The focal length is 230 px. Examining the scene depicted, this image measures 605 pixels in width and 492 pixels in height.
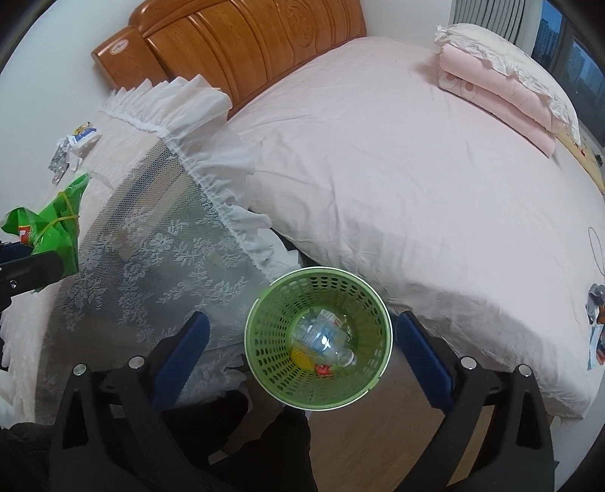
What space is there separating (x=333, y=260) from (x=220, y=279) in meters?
0.256

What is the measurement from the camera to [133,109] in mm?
271

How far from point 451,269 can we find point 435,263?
0.137 ft

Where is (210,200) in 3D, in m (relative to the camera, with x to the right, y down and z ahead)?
(-0.124, -0.067, 0.297)

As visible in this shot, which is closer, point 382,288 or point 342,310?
point 382,288

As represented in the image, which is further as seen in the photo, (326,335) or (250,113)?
(250,113)

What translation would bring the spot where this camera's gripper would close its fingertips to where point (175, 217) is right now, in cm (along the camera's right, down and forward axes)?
(-16.7, -7.9, 14.4)

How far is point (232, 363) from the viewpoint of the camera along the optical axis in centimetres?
65.9

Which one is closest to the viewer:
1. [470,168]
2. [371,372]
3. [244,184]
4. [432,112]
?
[244,184]

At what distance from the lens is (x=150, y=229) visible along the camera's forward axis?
0.252 m

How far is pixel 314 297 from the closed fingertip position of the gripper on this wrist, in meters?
0.457

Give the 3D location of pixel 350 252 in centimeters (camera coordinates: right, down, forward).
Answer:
(10.6, 0.6, 50.3)

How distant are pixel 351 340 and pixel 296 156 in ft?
1.687

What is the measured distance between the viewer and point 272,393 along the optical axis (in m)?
0.355

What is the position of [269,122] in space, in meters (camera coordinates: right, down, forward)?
(-0.101, -0.399, 0.653)

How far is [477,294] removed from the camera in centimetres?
39.2

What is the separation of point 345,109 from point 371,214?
40.8 centimetres

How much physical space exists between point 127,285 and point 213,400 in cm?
59.2

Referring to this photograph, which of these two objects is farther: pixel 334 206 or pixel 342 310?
pixel 342 310

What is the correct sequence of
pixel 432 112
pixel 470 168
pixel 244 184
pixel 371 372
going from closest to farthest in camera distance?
pixel 244 184
pixel 371 372
pixel 470 168
pixel 432 112

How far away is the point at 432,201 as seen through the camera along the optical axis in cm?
48.8

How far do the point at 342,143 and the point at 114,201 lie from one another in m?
0.558

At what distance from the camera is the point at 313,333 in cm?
60.7

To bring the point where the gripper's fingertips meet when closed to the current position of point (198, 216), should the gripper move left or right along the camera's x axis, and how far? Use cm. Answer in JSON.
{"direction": "left", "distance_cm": 14.4}

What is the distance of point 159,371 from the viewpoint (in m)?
0.063

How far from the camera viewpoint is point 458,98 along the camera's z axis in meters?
0.667

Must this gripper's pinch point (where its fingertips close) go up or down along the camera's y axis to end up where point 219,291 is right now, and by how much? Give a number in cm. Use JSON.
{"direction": "down", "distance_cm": 3.9}
